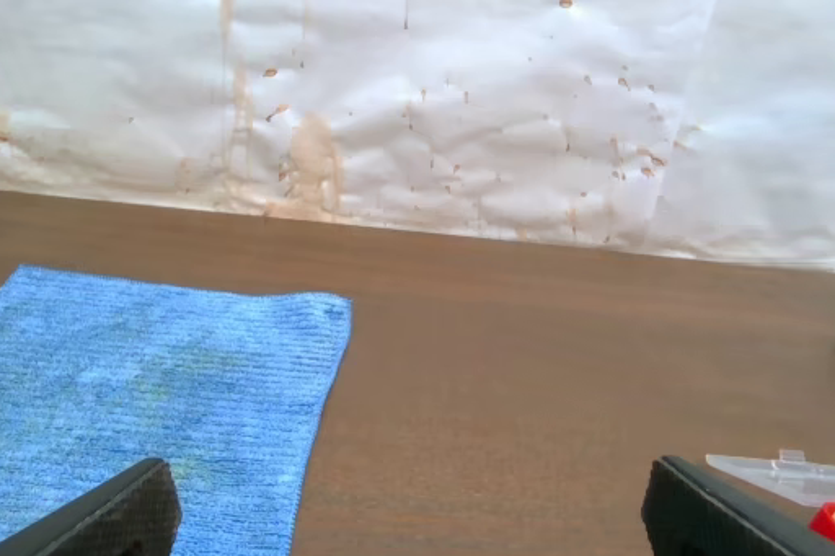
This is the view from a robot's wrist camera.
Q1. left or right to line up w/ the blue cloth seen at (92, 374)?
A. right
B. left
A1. B.

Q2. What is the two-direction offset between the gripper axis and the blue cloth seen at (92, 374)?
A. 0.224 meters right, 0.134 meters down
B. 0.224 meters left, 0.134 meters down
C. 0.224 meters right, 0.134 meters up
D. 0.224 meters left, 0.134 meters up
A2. B.

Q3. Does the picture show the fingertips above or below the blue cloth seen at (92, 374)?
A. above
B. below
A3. B.

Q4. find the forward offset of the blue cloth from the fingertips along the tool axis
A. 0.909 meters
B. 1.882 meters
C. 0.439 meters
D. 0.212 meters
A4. D.

